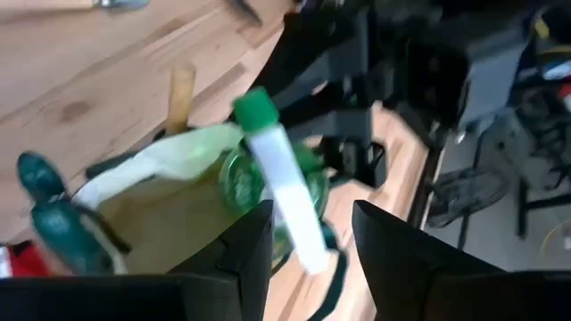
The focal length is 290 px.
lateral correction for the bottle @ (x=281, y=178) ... Left by 14 millimetres.
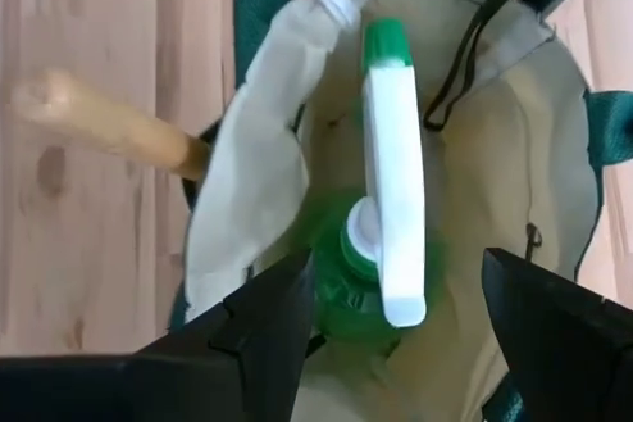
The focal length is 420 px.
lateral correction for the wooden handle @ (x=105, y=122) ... Left by 85 millimetres.
